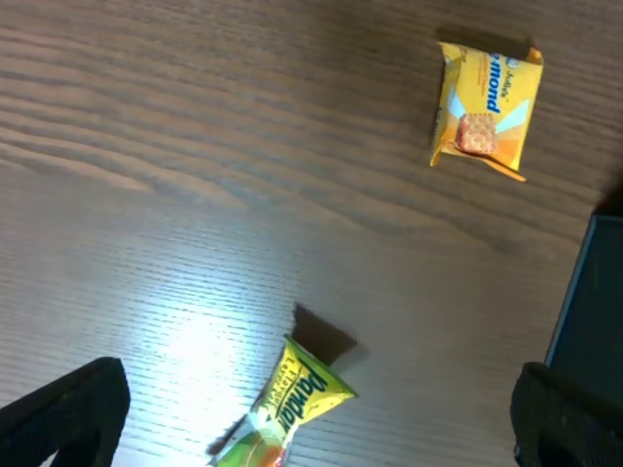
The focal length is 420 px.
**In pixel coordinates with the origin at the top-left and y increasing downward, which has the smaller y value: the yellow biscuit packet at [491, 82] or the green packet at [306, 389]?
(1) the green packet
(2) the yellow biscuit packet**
(2)

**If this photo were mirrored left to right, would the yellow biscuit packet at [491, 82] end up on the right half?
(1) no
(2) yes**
(1)

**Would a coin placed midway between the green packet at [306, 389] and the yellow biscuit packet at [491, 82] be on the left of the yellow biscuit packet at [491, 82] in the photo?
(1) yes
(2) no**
(1)

